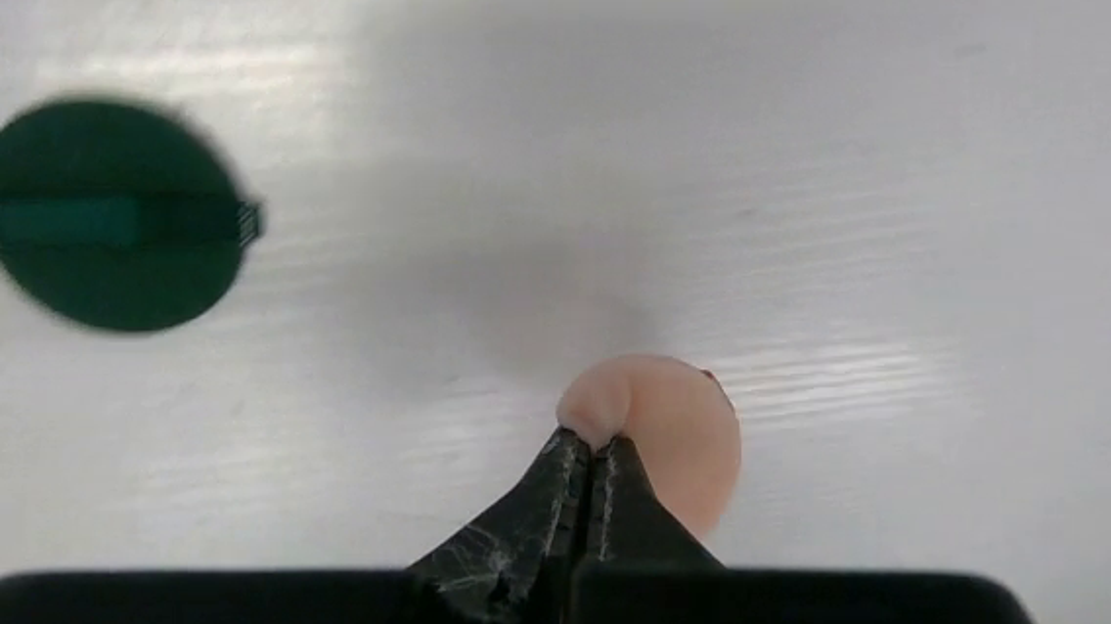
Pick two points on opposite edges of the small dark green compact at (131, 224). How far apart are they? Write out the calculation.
Actual span: about 5.2 cm
Edges: (131, 104), (131, 331)
Span in pixels = 331 - 104 = 227 px
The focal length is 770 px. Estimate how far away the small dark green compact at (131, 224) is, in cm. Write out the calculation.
Distance from the camera = focal length * actual span / span in pixels = 770 * 5.2 / 227 = 17.6 cm
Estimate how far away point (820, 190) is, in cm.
21.6
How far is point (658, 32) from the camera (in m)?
0.191
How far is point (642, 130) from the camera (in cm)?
19.8
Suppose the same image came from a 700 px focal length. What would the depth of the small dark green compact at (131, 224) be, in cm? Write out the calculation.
Distance from the camera = focal length * actual span / span in pixels = 700 * 5.2 / 227 = 16.0 cm
